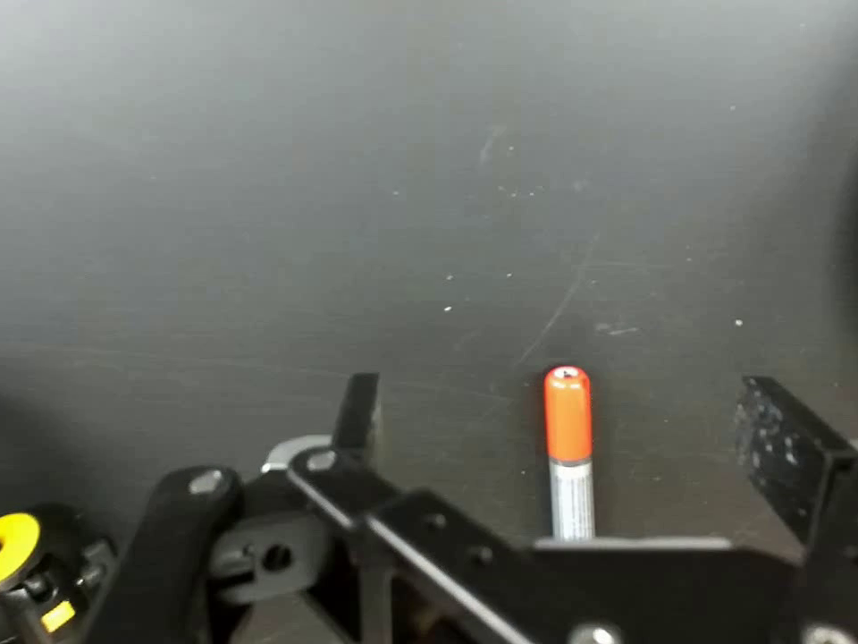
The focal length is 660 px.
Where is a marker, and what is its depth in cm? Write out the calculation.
Location: (569, 425)
Endpoints: (547, 454), (591, 452)
Apparent span = √((591 − 547)² + (454 − 452)²) = 44 px
Physical span ≈ 1.8 cm
Depth = focal length × physical span ÷ apparent span = 660 × 1.8 ÷ 44 = 27.0 cm
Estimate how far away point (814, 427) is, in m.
0.131
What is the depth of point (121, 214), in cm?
25.6
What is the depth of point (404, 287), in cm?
26.7
